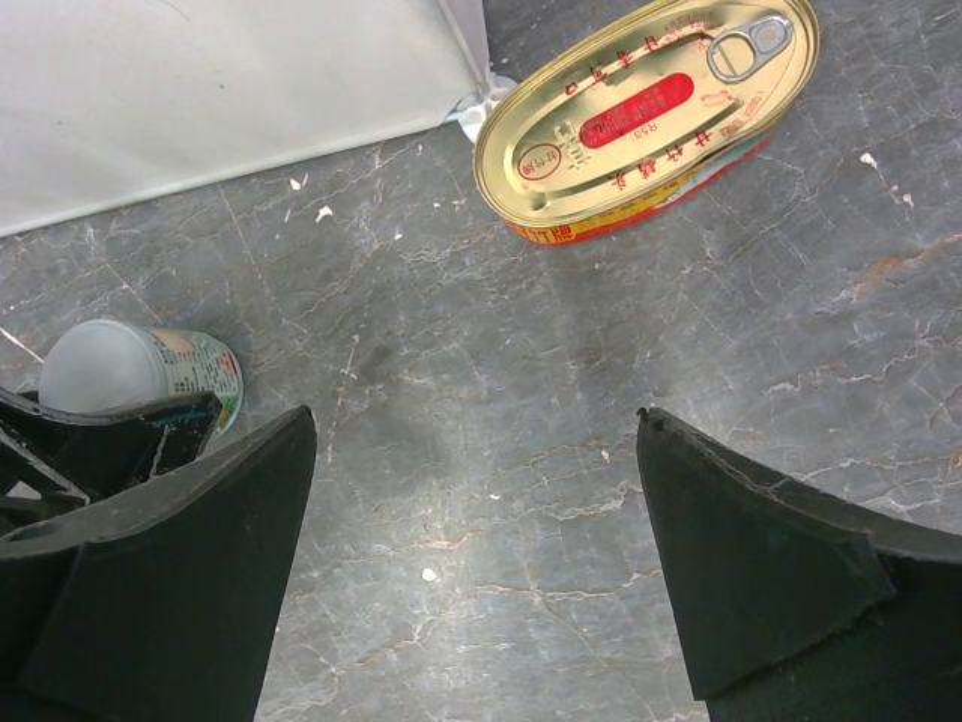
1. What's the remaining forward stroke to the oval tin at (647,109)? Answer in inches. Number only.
6.2
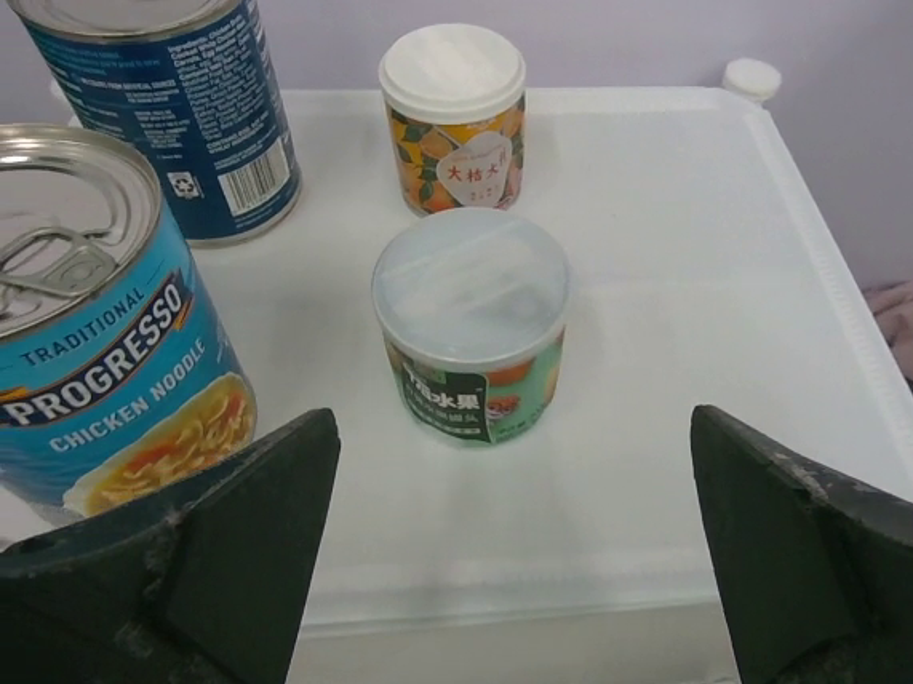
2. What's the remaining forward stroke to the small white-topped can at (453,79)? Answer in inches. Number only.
7.2
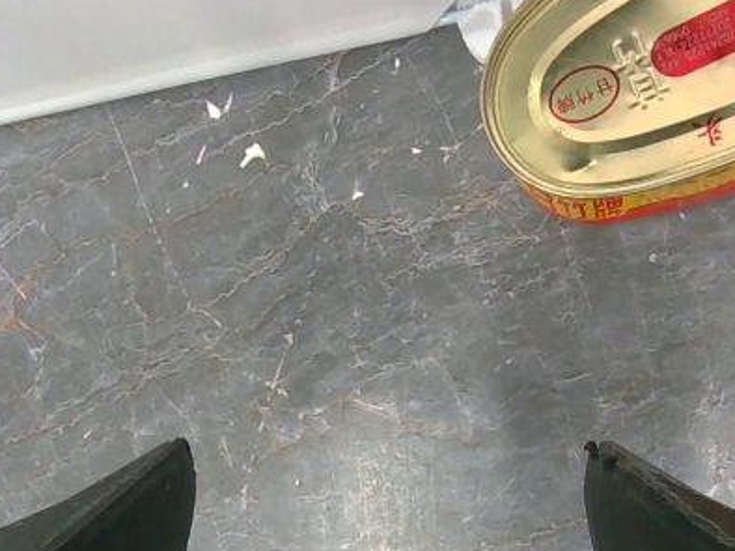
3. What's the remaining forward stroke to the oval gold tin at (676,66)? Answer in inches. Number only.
4.3
